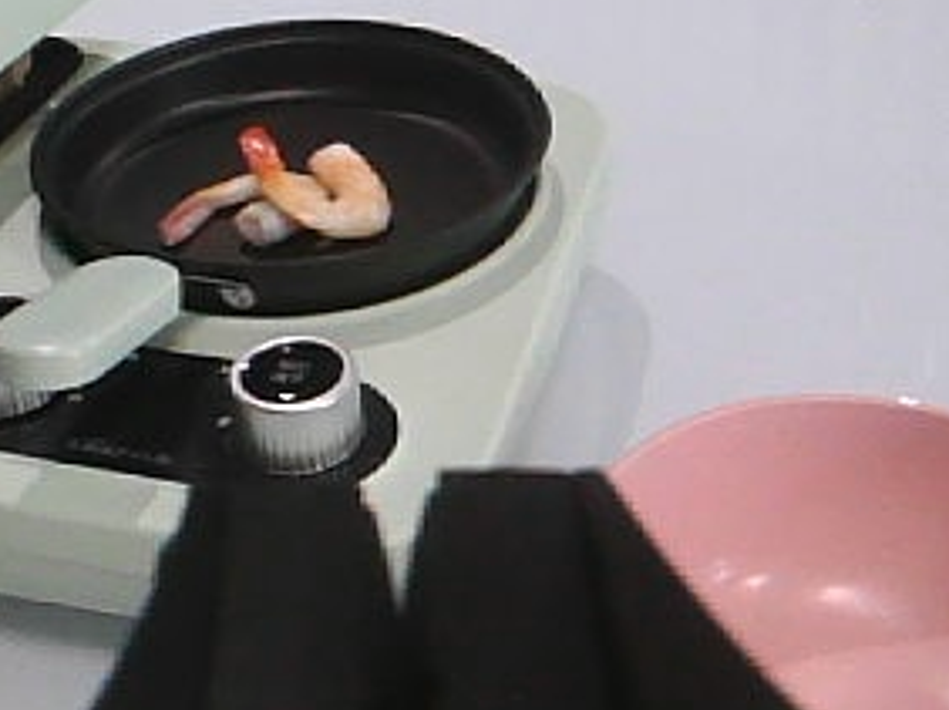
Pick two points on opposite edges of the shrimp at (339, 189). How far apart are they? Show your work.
True size ≈ 4.3 cm
Edges: (252, 172), (388, 200)
Size in pixels = sqrt((388 - 252)^2 + (200 - 172)^2) = 139 px
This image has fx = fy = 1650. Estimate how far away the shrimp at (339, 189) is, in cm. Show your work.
Distance = focal length * true size / size in pixels = 1650 * 4.3 / 139 = 51.0 cm
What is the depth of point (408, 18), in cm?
78.8
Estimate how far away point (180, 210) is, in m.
0.51
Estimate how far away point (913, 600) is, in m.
0.41
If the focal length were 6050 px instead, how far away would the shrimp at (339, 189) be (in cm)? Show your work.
Distance = focal length * true size / size in pixels = 6050 * 4.3 / 139 = 187.2 cm
